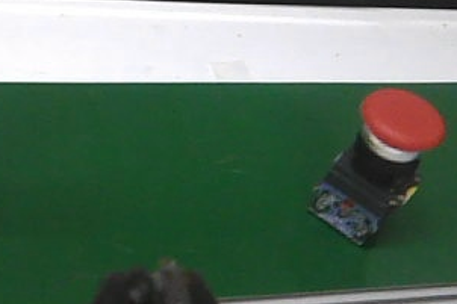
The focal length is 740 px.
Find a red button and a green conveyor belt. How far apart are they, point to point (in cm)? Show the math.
Red button: at (401, 118), depth: about 33.5 cm
Green conveyor belt: at (79, 182), depth: about 37.5 cm
Difference across the image: about 15.2 cm
Depth difference = 37.5 - 33.5 = 4.0 cm
Distance = sqrt(difference across the image^2 + depth difference^2) = sqrt(15.2^2 + 4.0^2) = 15.7 cm
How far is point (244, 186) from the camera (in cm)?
39.2
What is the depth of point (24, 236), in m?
0.346
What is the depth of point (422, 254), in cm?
38.1
